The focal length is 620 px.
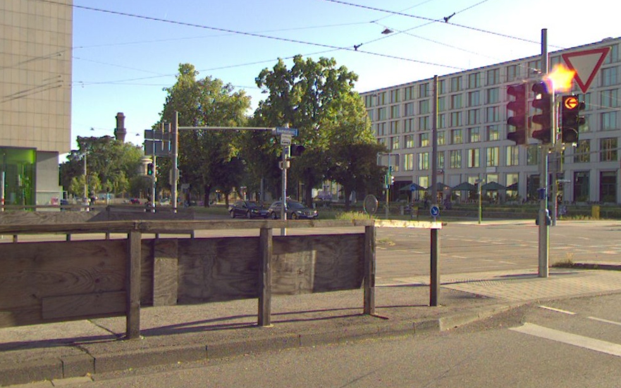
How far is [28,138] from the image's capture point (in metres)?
36.6

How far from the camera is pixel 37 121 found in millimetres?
36957

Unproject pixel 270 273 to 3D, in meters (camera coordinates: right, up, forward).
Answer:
(-0.43, -0.82, 6.60)

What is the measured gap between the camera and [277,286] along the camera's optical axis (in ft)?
21.8

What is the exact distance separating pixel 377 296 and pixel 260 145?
206 ft

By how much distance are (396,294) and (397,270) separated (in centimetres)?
354

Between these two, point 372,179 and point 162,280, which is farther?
point 372,179

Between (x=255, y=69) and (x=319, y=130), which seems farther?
(x=255, y=69)

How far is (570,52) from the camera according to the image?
11.4 m

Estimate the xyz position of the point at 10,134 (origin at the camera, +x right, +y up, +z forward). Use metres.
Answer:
(-18.03, 3.43, 36.07)

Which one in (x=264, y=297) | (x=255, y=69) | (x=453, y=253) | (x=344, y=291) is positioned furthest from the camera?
(x=255, y=69)

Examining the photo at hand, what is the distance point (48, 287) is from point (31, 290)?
0.14m

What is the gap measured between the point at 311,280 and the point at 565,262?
29.2 ft

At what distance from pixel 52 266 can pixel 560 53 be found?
31.7 ft

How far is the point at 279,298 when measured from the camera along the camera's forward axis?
26.6 feet

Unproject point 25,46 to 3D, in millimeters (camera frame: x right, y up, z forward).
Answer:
(-17337, 8613, 36575)

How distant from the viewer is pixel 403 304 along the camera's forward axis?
7825 millimetres

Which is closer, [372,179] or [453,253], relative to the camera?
[453,253]

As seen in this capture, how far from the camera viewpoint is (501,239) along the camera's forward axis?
849 inches

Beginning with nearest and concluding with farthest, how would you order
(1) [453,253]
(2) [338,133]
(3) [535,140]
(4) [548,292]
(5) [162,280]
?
(5) [162,280]
(4) [548,292]
(3) [535,140]
(1) [453,253]
(2) [338,133]

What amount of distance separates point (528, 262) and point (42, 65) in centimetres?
3261

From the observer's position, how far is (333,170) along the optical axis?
61111mm

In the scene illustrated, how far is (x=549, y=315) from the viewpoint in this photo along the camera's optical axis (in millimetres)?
7898
